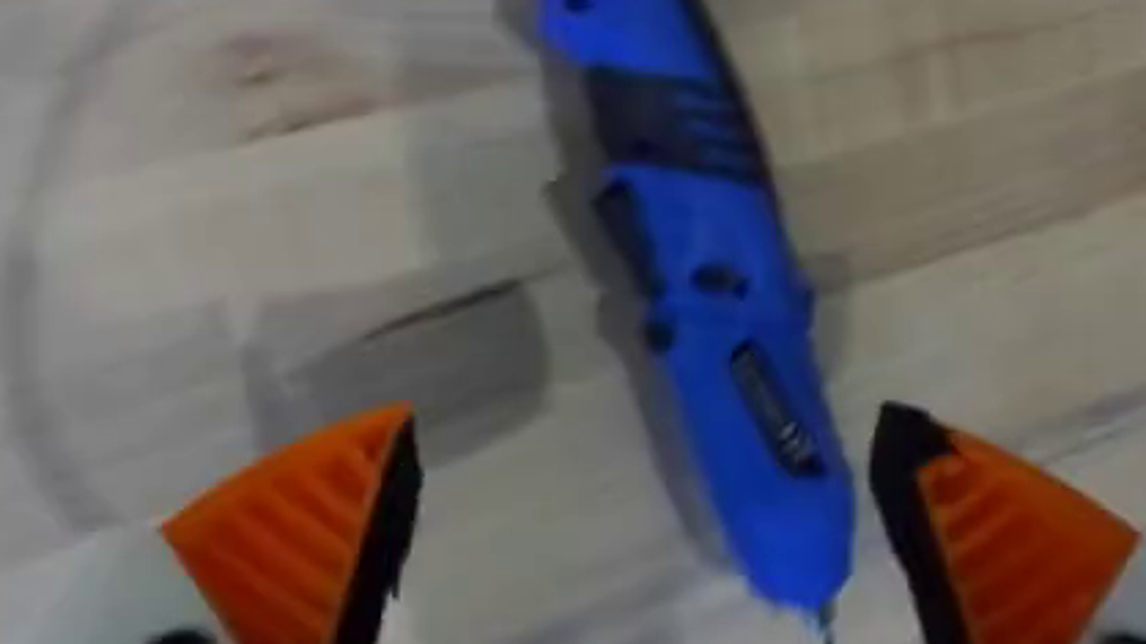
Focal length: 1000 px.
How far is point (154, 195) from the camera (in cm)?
26.7
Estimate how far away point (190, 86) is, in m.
0.264
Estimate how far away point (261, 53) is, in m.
0.268
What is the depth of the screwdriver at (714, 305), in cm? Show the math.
Actual size ≈ 4.9 cm
Edges: (644, 329), (801, 277)
Size in the image = √((801 − 644)² + (329 − 277)²) = 165 px
Distance from the camera = focal length × actual size / size in the image = 1000 × 4.9 / 165 = 29.7 cm
